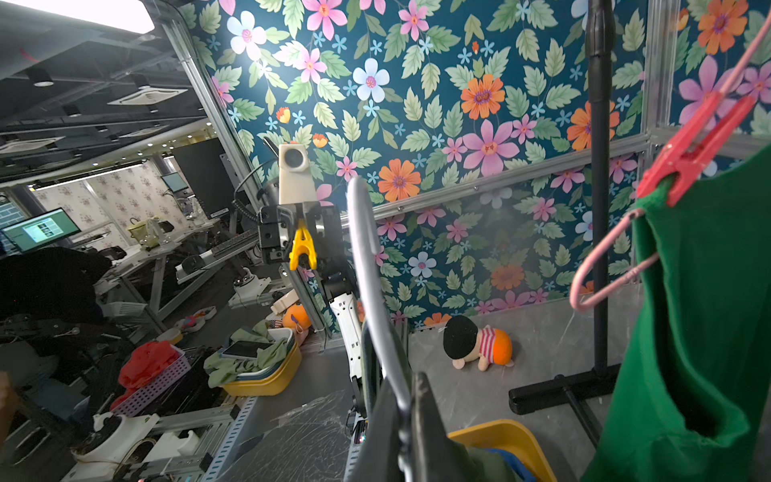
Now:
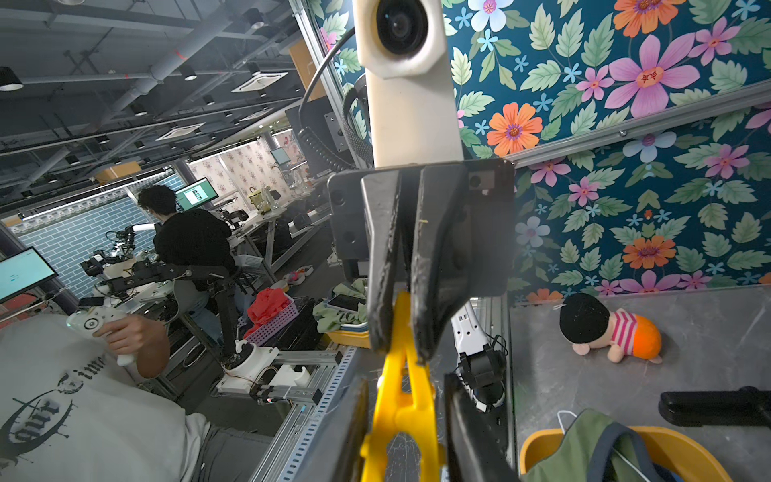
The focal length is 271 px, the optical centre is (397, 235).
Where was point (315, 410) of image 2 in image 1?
[203, 479]
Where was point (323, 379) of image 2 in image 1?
[214, 440]
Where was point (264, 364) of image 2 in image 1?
[136, 437]
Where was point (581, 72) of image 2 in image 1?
[444, 140]
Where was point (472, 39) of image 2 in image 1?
[358, 106]
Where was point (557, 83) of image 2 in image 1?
[428, 147]
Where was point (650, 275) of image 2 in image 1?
[510, 294]
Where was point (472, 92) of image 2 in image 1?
[363, 148]
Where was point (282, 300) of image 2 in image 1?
[169, 354]
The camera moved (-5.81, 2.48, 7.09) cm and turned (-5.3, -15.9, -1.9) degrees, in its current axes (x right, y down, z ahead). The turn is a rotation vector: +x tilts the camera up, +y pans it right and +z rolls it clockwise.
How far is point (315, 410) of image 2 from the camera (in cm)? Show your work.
Same point in image 1: (203, 479)
Lens distortion: small, but non-square pixels can throw off triangulation
Depth by eye: about 74.0 cm
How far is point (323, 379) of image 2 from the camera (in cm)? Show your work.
Same point in image 1: (214, 440)
Lens distortion: small, but non-square pixels can throw off triangulation
Depth by eye: about 82.8 cm
